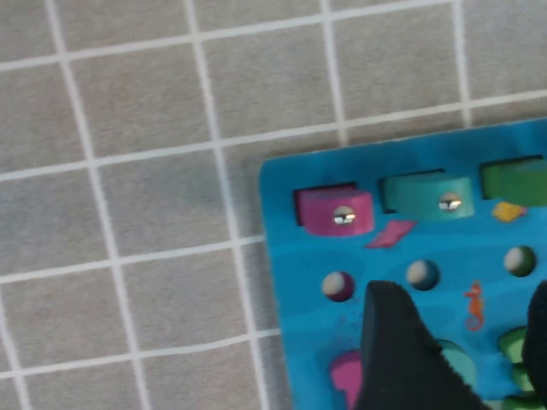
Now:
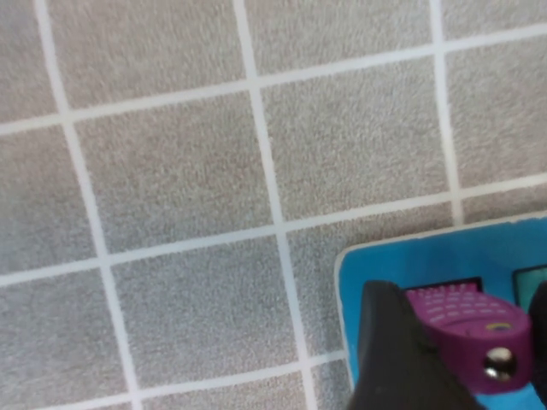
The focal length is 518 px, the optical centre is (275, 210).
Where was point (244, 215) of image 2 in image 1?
[191, 134]
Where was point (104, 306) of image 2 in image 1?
[91, 196]
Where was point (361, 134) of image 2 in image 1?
[275, 78]
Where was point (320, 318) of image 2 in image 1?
[247, 210]
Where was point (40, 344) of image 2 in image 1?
[46, 222]
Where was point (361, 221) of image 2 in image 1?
[275, 141]
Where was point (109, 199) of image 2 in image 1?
[95, 119]
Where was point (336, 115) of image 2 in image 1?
[256, 64]
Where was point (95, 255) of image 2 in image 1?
[84, 159]
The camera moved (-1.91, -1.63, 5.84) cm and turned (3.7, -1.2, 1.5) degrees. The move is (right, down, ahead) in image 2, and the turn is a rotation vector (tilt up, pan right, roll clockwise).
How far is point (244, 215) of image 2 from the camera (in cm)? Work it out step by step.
In image 1: (191, 134)
Lens distortion: small
Corrected for the turn = (191, 134) rotated by (-3.7, 1.2, -1.5) degrees = (201, 170)
Parallax in y = 170 - 215 = -45 px
Pixels from centre = 170 - 210 = -40 px
Depth = (focal length · move down - pixels from centre · move ahead) / parallax = (518 · (-1.63) - (-40) · 5.84) / (-45) = (-844.34 - (-233.6)) / (-45) = -610.74 / (-45) = 13.6 cm
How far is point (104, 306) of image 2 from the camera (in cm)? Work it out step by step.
In image 1: (91, 196)
Lens distortion: small
Corrected for the turn = (91, 196) rotated by (-3.7, 1.2, -1.5) degrees = (103, 234)
Parallax in y = 234 - 306 = -72 px
Pixels from centre = 234 - 210 = 24 px
Depth = (focal length · move down - pixels from centre · move ahead) / parallax = (518 · (-1.63) - 24 · 5.84) / (-72) = (-844.34 - 140.16) / (-72) = -984.5 / (-72) = 13.7 cm
